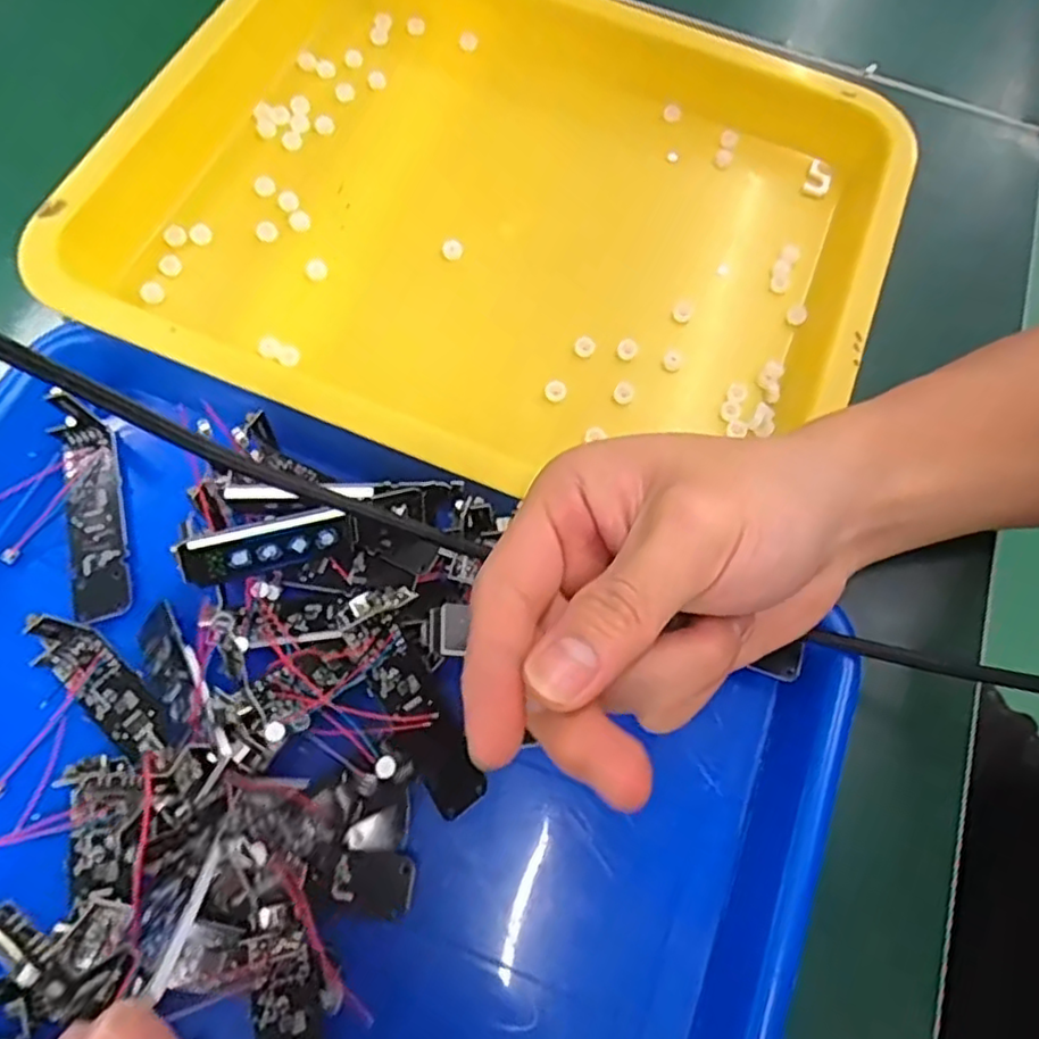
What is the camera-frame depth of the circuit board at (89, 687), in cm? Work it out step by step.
Edge pixels: (35, 614), (165, 750)
Physical size parallel to the image plane ~ 6.5 cm
Apparent size = sqrt((165 - 35)**2 + (750 - 614)**2) = 188 px
Focal length ~ 740 px
Distance from the camera = focal length * physical size / apparent size = 740 * 6.5 / 188 = 25.6 cm
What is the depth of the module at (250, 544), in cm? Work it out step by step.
Edge pixels: (178, 567), (349, 524)
Physical size parallel to the image plane ~ 5.8 cm
Apparent size = sqrt((349 - 178)**2 + (567 - 524)**2) = 176 px
Distance from the camera = focal length * physical size / apparent size = 740 * 5.8 / 176 = 24.4 cm
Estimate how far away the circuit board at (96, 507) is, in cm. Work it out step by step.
Edge pixels: (66, 393), (94, 625)
Physical size parallel to the image plane ~ 8.3 cm
Apparent size = sqrt((94 - 66)**2 + (625 - 393)**2) = 234 px
Distance from the camera = focal length * physical size / apparent size = 740 * 8.3 / 234 = 26.2 cm
